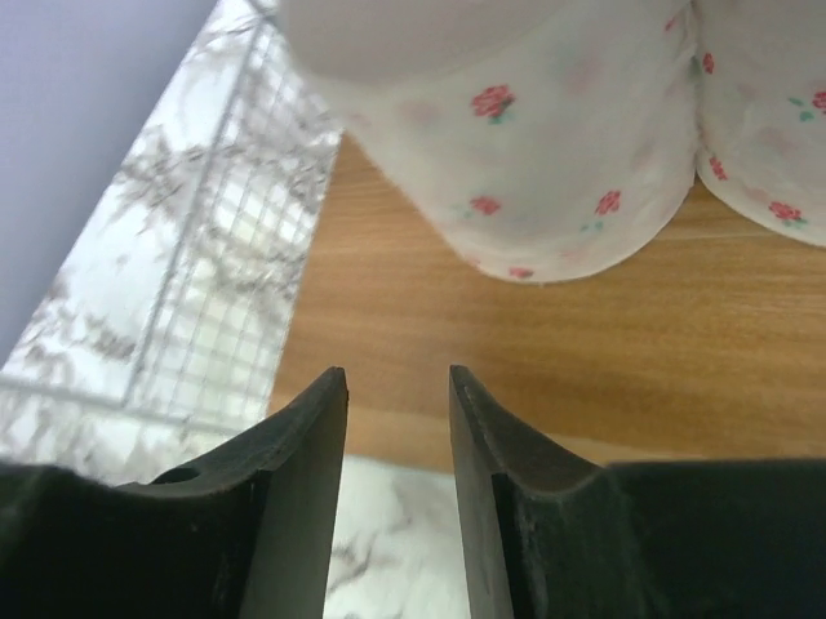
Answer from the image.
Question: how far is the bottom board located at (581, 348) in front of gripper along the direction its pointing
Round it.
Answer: About 1 inch

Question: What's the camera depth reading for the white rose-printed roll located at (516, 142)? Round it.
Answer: About 5 inches

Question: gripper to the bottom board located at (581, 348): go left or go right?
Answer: Right

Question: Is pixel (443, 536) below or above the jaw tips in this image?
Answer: Below

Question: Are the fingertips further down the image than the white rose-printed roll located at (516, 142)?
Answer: Yes

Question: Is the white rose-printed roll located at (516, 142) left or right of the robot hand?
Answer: Right

